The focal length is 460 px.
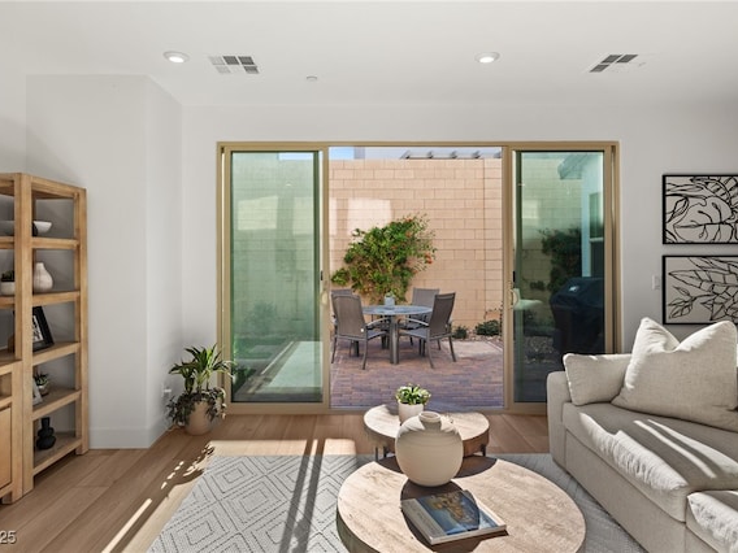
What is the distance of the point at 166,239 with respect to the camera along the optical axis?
3.55 metres

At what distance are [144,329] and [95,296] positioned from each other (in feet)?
1.36

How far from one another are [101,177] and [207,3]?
1.52 meters

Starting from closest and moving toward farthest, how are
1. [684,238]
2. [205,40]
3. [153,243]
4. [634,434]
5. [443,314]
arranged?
[634,434], [205,40], [153,243], [684,238], [443,314]

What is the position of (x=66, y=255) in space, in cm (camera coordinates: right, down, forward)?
(-214, -15, 321)

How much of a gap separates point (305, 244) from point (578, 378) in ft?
7.66

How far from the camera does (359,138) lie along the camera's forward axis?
390 centimetres

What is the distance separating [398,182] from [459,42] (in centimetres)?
478

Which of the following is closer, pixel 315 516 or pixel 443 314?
pixel 315 516

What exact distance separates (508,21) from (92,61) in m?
2.63

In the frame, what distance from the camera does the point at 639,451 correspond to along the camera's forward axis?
2.09 metres

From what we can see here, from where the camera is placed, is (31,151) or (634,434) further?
(31,151)

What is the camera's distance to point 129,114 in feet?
10.5

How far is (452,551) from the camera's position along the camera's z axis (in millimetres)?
1394

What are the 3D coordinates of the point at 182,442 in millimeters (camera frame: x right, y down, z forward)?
(-1364, 1211, 3325)

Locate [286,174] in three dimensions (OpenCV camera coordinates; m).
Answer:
(-0.72, -0.88, 3.95)

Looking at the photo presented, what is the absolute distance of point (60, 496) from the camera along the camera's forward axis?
2.53 metres

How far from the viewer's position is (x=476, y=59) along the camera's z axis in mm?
3023

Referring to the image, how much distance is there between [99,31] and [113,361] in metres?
2.11

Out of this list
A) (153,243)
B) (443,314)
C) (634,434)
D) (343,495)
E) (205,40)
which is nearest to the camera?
(343,495)

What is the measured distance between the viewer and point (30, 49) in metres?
2.83

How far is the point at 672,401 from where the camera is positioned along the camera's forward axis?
2438 mm
